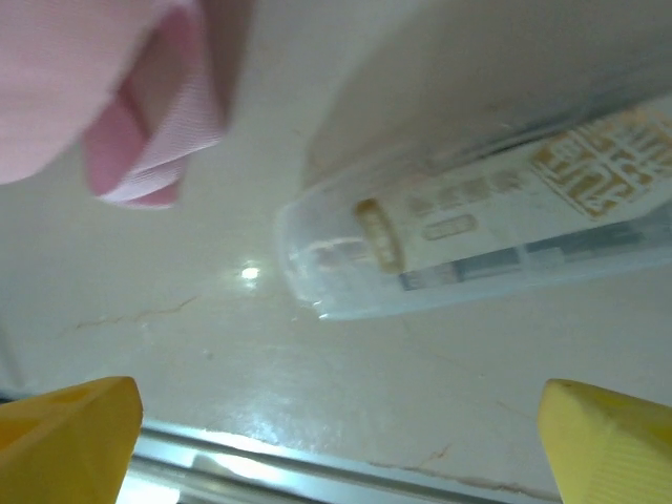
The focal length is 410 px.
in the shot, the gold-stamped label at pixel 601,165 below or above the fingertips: Above
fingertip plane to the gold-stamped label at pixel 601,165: 1.2cm
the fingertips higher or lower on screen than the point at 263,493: Higher
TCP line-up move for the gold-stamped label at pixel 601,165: Right by 5.2cm; up by 5.1cm
